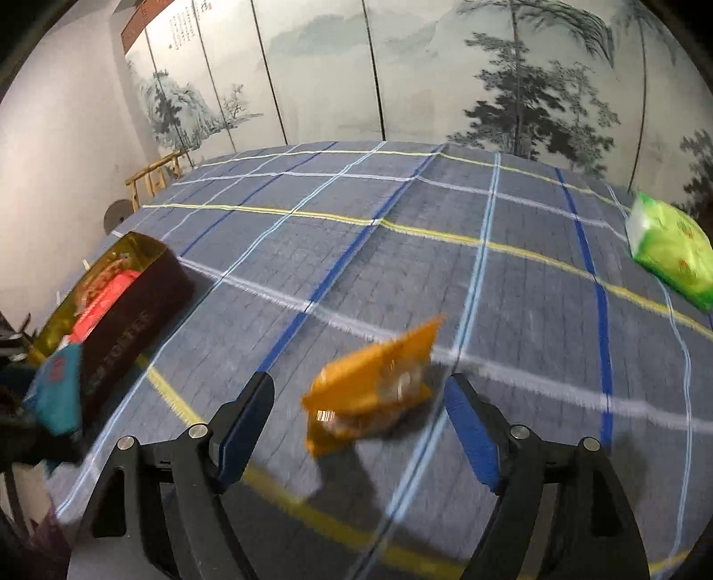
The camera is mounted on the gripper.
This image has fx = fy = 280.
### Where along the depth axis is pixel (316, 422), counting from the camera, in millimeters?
Maybe 114 millimetres.

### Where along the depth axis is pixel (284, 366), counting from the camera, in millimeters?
Maybe 159 millimetres.

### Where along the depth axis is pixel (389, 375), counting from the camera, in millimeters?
Maybe 106 millimetres.

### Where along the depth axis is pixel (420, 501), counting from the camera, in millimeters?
Maybe 98 millimetres.

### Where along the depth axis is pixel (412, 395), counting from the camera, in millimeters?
Maybe 113 millimetres.

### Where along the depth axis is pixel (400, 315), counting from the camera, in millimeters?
Maybe 173 millimetres.

